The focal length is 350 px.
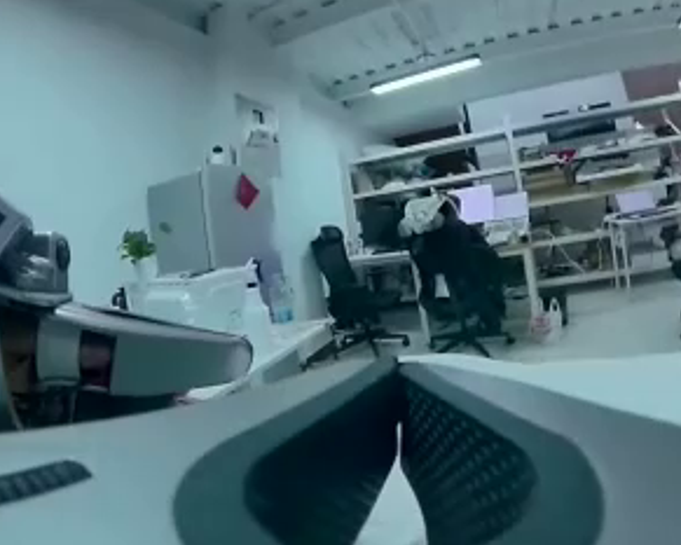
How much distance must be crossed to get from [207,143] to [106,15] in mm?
1038

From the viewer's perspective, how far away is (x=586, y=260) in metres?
3.131

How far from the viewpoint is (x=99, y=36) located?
5.006 feet

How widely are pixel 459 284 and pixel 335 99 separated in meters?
2.886

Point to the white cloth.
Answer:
(651, 401)

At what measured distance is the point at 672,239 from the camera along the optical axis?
2.547 meters

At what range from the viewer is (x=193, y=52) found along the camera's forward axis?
6.905ft

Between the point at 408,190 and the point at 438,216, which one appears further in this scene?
the point at 408,190

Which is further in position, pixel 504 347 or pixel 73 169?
pixel 504 347

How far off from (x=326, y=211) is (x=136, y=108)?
6.882 ft

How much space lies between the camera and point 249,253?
1.887 meters

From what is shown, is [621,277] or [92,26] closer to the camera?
[92,26]

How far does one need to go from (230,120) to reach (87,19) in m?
1.083

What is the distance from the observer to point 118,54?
1650 millimetres

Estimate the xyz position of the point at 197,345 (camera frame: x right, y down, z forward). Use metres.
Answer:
(-0.067, 0.035, 0.166)

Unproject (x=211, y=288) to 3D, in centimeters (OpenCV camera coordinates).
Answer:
(-43.1, 6.3, 118.5)

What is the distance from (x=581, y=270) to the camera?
3098 millimetres

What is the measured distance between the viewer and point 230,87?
221.3cm
